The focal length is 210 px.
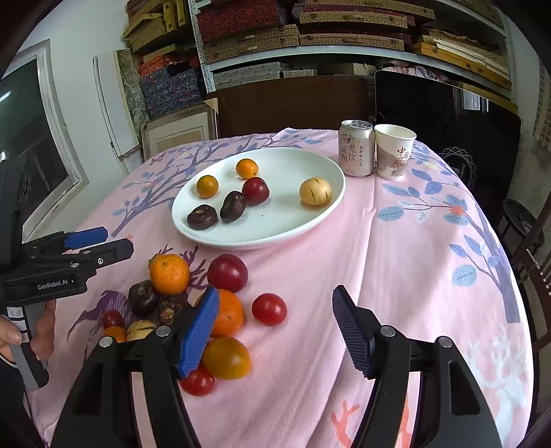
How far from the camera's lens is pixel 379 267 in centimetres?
19.9

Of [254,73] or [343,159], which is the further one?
[254,73]

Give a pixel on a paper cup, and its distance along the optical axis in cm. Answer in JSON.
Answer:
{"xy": [393, 152], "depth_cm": 28.1}

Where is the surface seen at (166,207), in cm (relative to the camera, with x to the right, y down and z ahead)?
(-20.1, -3.2, 35.4)

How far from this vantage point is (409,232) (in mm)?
223

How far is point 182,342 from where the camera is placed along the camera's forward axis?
67 mm

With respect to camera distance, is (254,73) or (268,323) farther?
(254,73)

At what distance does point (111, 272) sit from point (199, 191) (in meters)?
0.20

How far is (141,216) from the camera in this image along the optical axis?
0.35 meters

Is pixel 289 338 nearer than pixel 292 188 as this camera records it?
Yes

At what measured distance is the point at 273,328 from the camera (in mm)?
172

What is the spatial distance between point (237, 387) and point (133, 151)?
5.355 feet

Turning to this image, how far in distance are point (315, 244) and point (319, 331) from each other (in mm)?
104

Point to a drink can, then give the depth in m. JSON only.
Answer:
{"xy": [357, 148], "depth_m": 0.307}

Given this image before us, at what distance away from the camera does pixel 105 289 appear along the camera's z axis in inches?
8.93

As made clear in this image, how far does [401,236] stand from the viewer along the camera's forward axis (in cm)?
22.3

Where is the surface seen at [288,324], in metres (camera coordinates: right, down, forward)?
(0.011, 0.089, 0.173)

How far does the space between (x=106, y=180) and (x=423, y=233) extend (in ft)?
5.24

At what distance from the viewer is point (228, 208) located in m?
0.27
